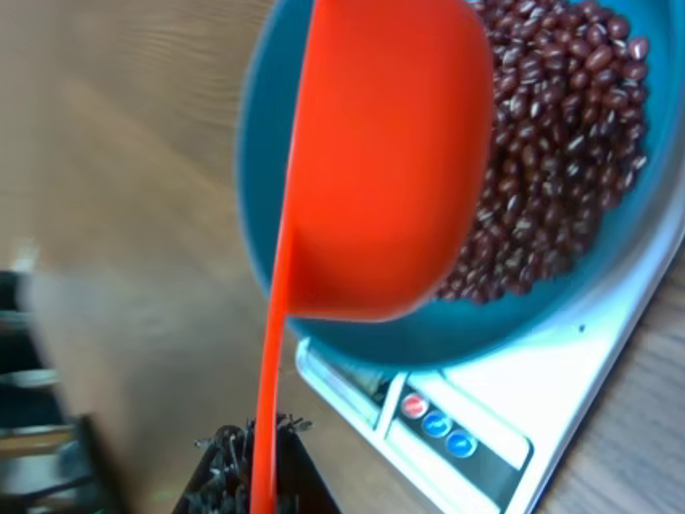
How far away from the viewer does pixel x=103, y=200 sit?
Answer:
It's roughly 640 mm from the lens.
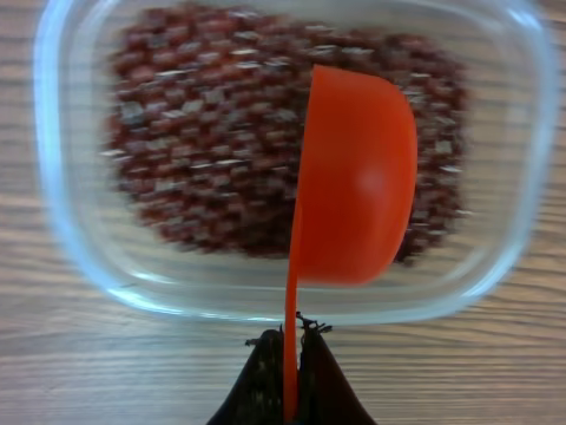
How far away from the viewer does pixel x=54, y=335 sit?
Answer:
It's roughly 208 mm from the lens.
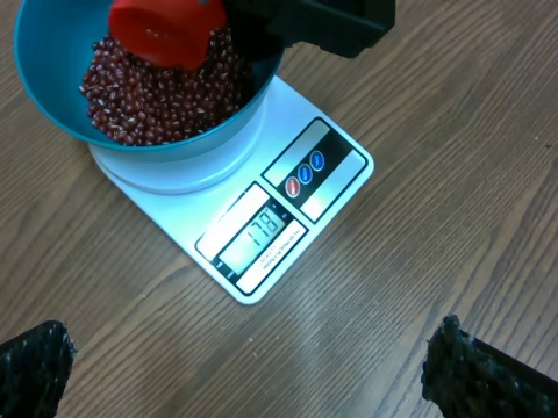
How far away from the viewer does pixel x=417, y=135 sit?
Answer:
It's roughly 323 mm from the lens.
